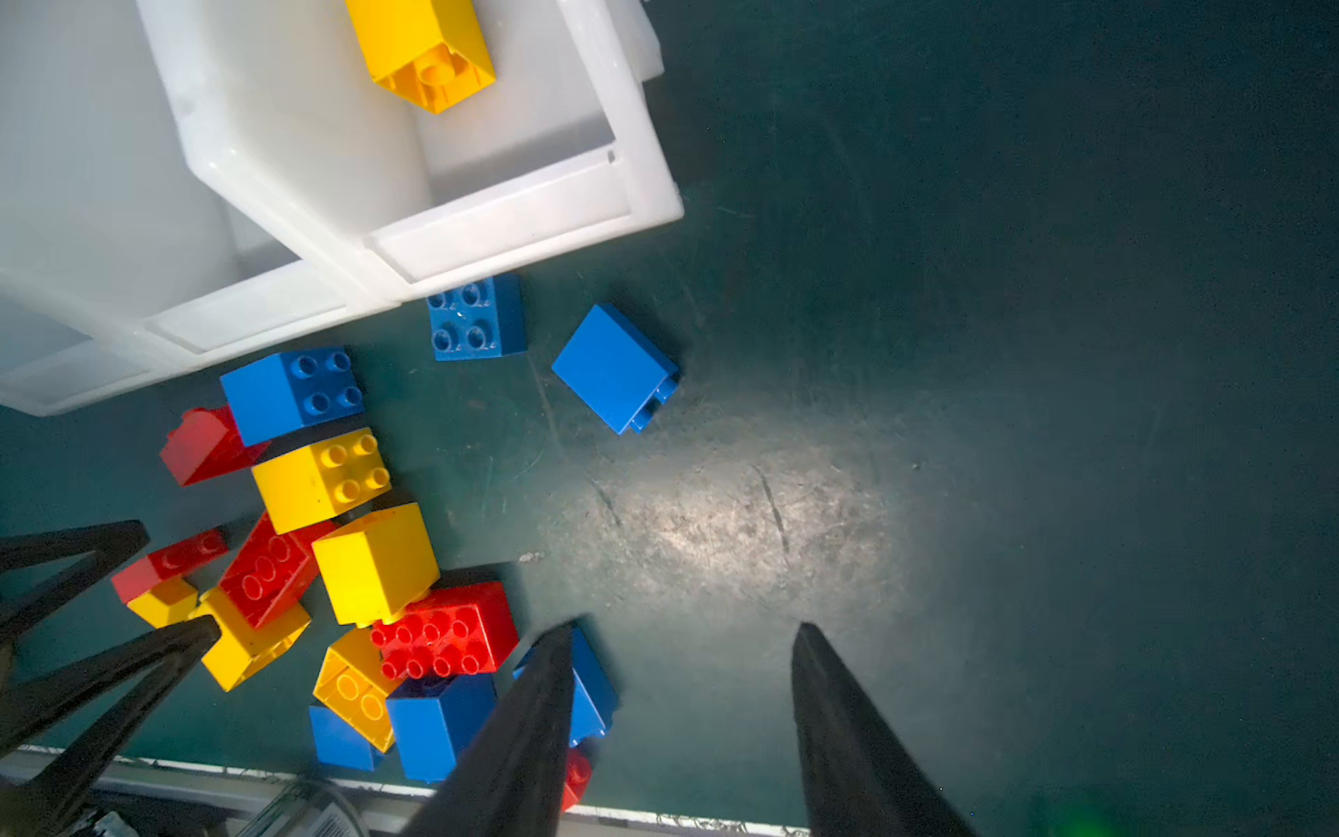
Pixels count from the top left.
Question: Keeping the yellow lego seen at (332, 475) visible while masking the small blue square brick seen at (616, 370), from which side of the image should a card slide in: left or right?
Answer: Right

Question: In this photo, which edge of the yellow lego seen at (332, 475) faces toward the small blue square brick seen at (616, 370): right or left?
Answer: Right

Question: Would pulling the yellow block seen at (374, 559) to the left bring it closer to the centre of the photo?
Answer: No

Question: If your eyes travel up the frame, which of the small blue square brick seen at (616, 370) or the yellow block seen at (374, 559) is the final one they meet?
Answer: The small blue square brick

